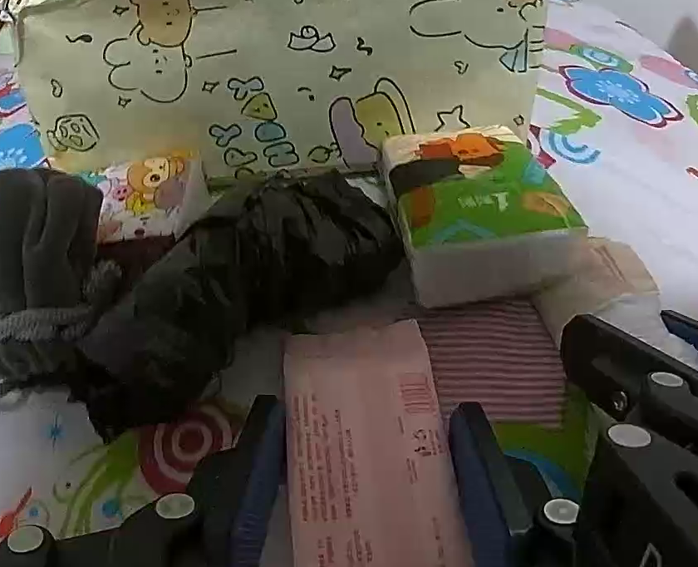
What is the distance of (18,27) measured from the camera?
0.418 feet

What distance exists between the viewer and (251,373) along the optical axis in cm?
14.0

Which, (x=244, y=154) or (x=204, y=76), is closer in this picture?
(x=204, y=76)

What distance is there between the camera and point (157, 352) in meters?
0.109

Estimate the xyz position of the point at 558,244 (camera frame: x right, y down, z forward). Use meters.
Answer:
(0.059, -0.011, 0.136)

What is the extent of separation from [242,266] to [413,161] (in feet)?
0.250

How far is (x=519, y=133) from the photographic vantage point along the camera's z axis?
0.192 metres

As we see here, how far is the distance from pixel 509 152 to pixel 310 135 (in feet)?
0.236

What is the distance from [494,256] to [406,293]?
32 millimetres

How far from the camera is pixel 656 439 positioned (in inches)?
2.58

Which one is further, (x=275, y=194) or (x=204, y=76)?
(x=204, y=76)

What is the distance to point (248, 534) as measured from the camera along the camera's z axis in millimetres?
78

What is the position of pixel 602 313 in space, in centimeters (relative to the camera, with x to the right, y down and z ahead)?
(7.1, 0.9, 13.0)

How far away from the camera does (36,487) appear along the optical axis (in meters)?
0.113

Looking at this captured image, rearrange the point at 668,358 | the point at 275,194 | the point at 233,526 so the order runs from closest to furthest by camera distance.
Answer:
the point at 233,526
the point at 668,358
the point at 275,194

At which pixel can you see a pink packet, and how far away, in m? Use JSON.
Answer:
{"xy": [379, 497], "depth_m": 0.104}

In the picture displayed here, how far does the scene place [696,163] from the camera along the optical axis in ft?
0.715

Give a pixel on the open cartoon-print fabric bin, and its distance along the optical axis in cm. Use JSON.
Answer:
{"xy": [282, 48], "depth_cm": 15.6}

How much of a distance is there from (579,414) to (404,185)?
87 millimetres
